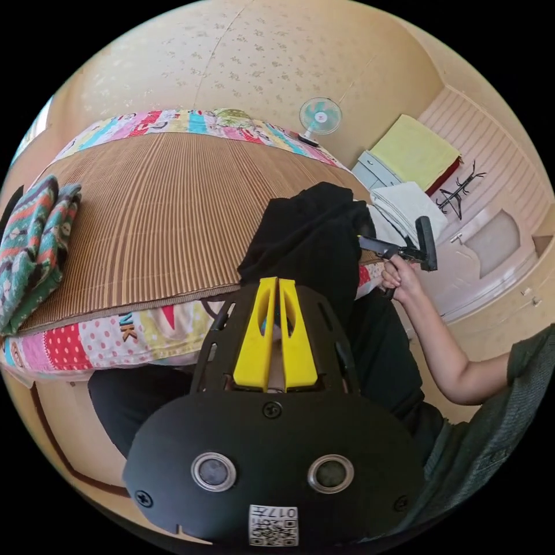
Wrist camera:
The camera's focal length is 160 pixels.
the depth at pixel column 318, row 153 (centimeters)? 101.1 centimeters
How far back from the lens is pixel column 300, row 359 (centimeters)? 6.9 centimeters
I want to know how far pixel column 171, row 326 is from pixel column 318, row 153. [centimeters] 141.9 centimeters
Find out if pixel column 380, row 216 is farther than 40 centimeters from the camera Yes
